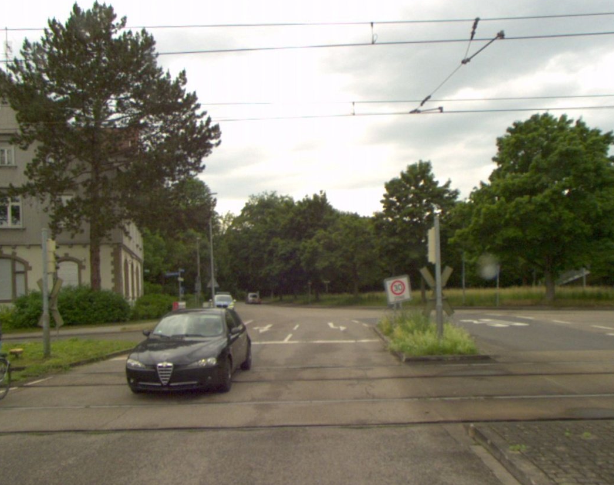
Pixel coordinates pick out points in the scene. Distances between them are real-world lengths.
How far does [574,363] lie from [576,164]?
90.7 feet

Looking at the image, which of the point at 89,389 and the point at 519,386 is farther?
the point at 89,389

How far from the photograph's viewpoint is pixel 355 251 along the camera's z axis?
5496 centimetres

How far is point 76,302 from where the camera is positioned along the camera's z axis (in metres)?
26.6

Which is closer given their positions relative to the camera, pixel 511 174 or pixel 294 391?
pixel 294 391

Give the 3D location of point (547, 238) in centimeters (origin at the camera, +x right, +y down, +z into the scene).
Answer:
(1652, -10, 3767)

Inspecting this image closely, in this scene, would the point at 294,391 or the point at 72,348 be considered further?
the point at 72,348

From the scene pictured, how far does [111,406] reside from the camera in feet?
27.9

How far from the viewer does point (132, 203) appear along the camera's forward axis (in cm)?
2545

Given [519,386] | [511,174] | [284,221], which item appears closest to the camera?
[519,386]

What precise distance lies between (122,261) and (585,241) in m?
30.2

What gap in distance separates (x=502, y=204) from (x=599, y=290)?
10.1m

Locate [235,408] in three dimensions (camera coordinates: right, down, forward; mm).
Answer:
(-1145, 2667, 8272)

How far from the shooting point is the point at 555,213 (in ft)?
114

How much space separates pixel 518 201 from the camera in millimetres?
35042

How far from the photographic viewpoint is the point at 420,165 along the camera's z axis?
45816 mm

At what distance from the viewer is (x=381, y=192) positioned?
48.3 meters

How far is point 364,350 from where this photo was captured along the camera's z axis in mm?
12198

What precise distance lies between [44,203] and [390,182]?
27.1 meters

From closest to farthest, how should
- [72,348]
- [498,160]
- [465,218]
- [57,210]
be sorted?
[72,348], [57,210], [498,160], [465,218]

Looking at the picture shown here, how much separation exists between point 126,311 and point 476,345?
21754mm

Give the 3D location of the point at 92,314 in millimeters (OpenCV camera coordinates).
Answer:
(-11188, 3817, 27146)

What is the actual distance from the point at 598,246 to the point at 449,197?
11.5 m
